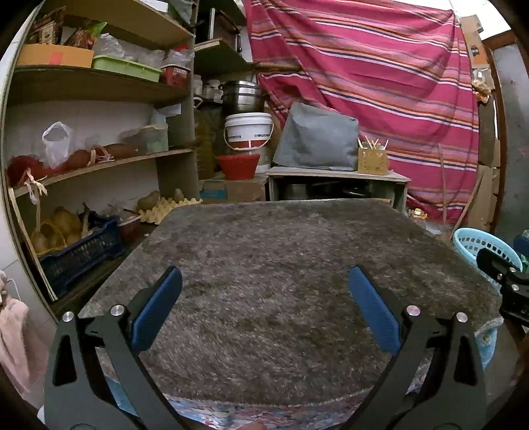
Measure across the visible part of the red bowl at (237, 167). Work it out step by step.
True size ≈ 17.8 cm
Edges: (221, 167), (256, 166)
Size in the image = √((256 − 221)² + (167 − 166)²) = 35 px
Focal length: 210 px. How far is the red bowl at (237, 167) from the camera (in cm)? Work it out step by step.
Depth = focal length × true size / size in the image = 210 × 17.8 / 35 = 106.8 cm
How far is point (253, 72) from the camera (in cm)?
122.0
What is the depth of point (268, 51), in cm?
112.6
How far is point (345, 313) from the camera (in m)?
0.221
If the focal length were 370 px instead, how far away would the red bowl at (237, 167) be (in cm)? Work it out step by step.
Depth = focal length × true size / size in the image = 370 × 17.8 / 35 = 188.2 cm
